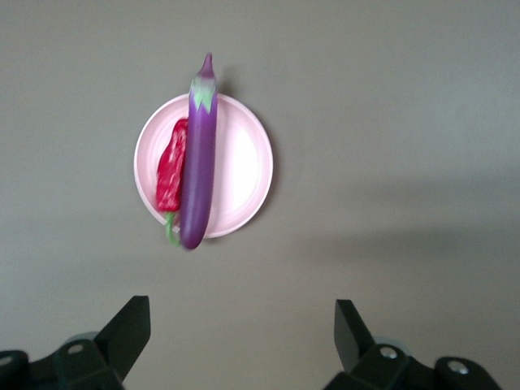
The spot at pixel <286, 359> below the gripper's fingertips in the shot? Yes.
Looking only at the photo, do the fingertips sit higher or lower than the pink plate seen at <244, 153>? Lower.
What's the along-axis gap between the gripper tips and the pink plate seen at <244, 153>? 28.8 centimeters.
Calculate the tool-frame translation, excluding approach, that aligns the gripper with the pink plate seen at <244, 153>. Left: 1.5 centimeters; up: 10.0 centimeters.
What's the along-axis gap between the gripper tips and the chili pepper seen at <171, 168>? 26.5 centimeters.
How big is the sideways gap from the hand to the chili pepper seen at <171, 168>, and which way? Left: 11.3 centimeters.
